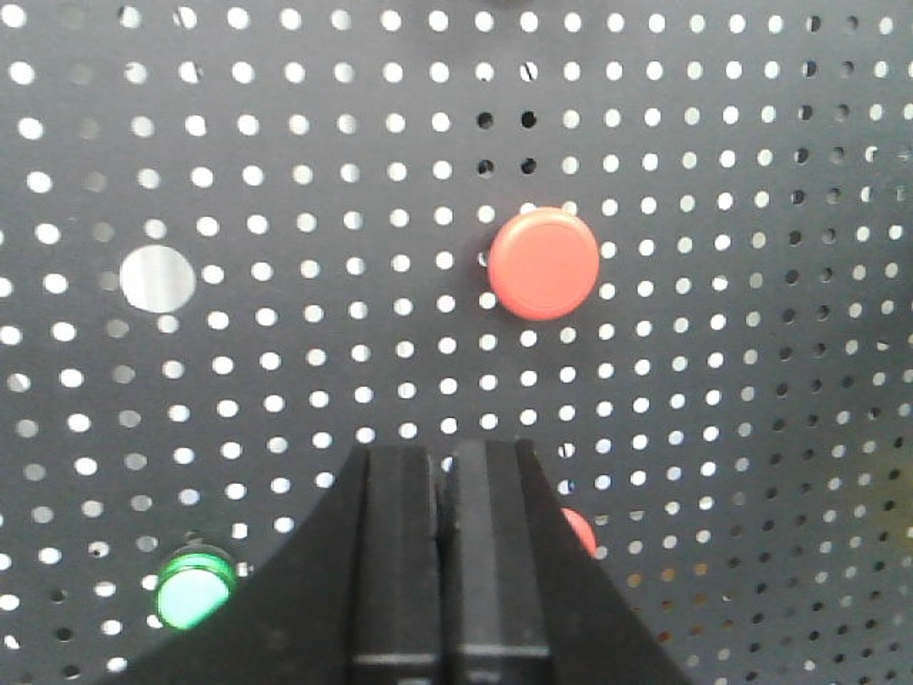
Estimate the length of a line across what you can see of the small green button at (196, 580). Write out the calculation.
Physical size ≈ 3.0 cm
Edge pixels: (160, 618), (221, 556)
Size in the image = √((221 − 160)² + (618 − 556)²) = 87 px
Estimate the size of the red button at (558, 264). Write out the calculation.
Physical size ≈ 3.9 cm
Edge pixels: (488, 264), (598, 264)
Size in the image = 598 − 488 = 110 px
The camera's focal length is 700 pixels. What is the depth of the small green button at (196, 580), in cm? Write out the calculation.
Distance = focal length × physical size / size in the image = 700 × 3.0 / 87 = 24.1 cm
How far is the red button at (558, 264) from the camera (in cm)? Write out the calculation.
Distance = focal length × physical size / size in the image = 700 × 3.9 / 110 = 24.8 cm
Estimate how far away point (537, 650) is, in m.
0.070
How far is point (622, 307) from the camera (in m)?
0.274
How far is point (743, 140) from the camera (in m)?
0.269
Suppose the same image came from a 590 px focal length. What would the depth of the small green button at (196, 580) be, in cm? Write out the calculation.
Distance = focal length × physical size / size in the image = 590 × 3.0 / 87 = 20.3 cm
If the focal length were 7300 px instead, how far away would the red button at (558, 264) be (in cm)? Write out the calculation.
Distance = focal length × physical size / size in the image = 7300 × 3.9 / 110 = 258.8 cm
